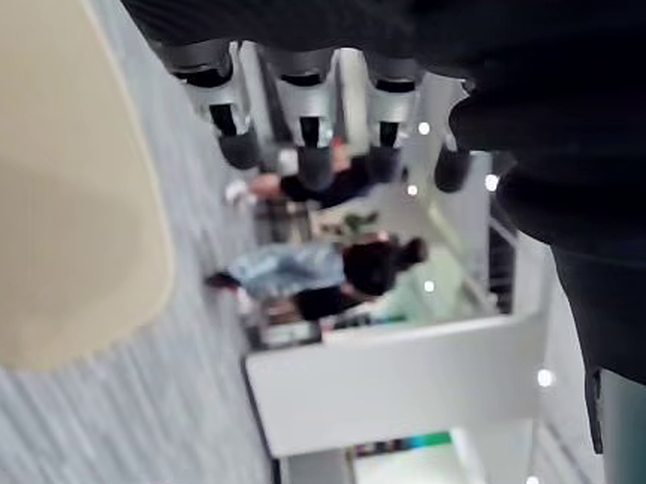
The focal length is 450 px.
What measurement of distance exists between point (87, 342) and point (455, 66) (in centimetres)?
44.7

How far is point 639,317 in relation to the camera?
0.191 feet

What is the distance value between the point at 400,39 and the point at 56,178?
369 mm

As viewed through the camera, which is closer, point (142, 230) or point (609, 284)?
point (609, 284)

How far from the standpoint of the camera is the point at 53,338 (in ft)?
1.365

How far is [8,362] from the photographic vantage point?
16.11 inches

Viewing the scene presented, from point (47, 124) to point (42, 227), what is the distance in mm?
84

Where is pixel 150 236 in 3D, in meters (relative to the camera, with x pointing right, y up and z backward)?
(-0.160, 0.004, -0.437)

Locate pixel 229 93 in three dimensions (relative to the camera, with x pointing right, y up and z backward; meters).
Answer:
(-0.028, 0.045, -0.145)

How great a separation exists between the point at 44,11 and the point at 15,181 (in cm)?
12.7

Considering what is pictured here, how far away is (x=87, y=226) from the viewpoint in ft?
1.336

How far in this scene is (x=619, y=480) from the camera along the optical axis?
0.256ft

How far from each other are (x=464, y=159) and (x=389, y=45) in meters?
0.109

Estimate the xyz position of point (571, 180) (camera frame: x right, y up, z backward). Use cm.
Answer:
(3.2, 0.8, -5.7)

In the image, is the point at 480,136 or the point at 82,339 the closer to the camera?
the point at 480,136

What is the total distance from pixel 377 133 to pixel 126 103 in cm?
30.7

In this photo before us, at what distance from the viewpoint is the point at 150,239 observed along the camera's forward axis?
43.8 cm

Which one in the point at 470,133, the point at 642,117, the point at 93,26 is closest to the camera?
the point at 642,117

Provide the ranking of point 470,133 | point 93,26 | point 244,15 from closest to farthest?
1. point 470,133
2. point 244,15
3. point 93,26

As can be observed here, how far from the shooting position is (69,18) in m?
0.352

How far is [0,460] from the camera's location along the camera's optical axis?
112.7cm

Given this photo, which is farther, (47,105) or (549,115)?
(47,105)

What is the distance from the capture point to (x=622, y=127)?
0.047 metres
